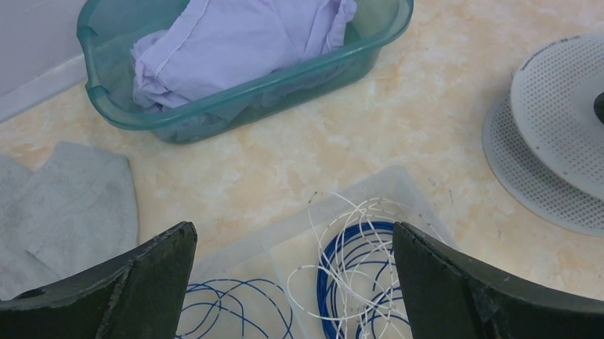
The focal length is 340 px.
- the lilac cloth at (x=233, y=41) separation from fingertips (centimetres): 28.0
- left/right shift for the white perforated spool at (x=569, y=72) (centimetres; positive means right): +27.1
- the teal plastic basin at (x=115, y=21) lateral side relative to the gripper: left
- finger-to-grey cloth at (x=51, y=218) gap (centimetres): 33.8
- the white perforated spool at (x=569, y=72) depth estimate (centimetres): 32.8
